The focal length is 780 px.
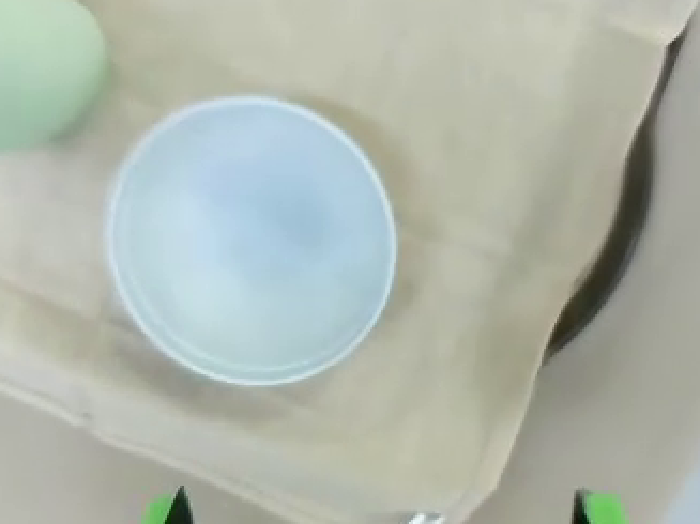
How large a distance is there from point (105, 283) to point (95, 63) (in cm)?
10.5

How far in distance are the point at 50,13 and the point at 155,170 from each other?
77 millimetres

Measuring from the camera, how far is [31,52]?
0.827ft

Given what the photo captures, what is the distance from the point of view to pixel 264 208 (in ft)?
1.077

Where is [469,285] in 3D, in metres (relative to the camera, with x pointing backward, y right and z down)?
(-0.348, 0.054, 0.010)

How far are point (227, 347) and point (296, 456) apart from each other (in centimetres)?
6.7

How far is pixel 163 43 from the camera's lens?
333 mm

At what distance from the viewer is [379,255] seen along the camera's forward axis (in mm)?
307

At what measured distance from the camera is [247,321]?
0.328 m

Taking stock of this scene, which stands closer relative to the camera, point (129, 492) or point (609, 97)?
point (609, 97)

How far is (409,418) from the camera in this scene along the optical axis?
35.5 centimetres

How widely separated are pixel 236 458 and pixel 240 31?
20.9 cm

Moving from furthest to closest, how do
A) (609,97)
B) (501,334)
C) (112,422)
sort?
(112,422) > (501,334) > (609,97)

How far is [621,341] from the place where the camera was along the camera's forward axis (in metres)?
0.353

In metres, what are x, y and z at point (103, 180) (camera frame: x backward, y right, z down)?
(-0.352, -0.115, -0.039)

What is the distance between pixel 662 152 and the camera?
12.99 inches

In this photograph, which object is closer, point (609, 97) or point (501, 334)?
point (609, 97)

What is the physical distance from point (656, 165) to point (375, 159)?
12.6 cm

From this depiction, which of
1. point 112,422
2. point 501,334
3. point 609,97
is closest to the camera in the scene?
point 609,97

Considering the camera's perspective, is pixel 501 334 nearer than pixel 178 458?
Yes

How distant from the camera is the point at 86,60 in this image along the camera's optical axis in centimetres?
30.7

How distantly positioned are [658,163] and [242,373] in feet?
0.673

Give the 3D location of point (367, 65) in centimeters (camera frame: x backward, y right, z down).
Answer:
(-32.6, 0.7, -8.4)
